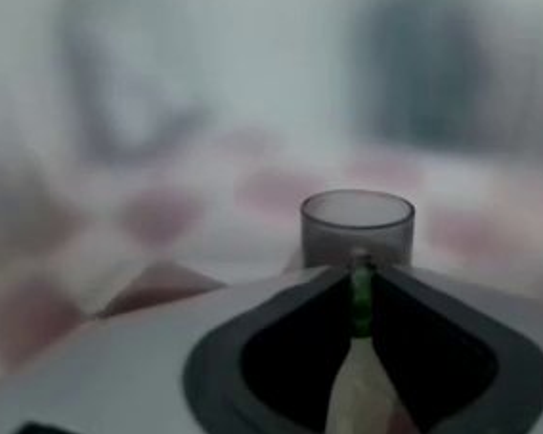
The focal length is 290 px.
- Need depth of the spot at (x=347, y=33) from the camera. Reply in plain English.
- Roughly 111 mm from the viewpoint.
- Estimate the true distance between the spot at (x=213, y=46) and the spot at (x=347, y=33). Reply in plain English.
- Somewhere around 63 mm.
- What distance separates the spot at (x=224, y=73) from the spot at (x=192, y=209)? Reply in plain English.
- The distance is about 78 mm.
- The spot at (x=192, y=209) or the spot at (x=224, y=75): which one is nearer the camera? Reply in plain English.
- The spot at (x=224, y=75), it seems.
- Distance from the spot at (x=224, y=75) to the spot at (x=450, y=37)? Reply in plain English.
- Approximately 115 mm.
